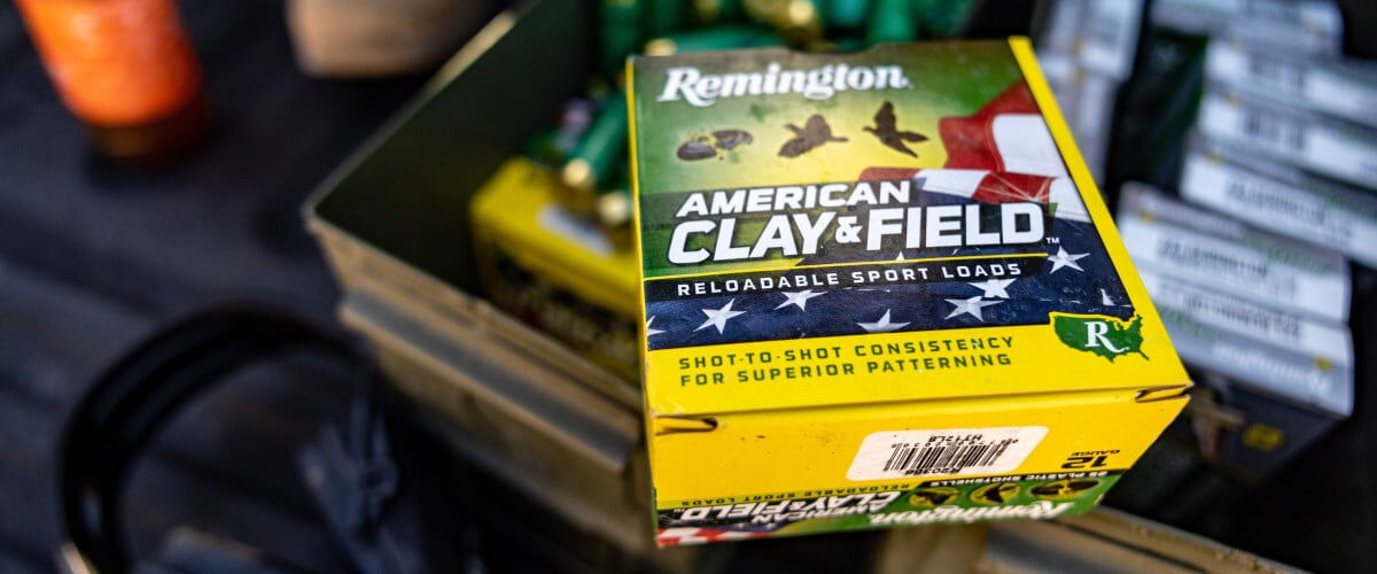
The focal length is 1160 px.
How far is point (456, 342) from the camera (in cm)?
31.4
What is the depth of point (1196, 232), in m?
0.350
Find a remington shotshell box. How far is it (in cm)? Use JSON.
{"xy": [879, 295], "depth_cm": 23.8}
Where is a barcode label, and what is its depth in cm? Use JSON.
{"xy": [943, 451], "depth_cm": 23.0}
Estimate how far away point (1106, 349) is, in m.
0.227
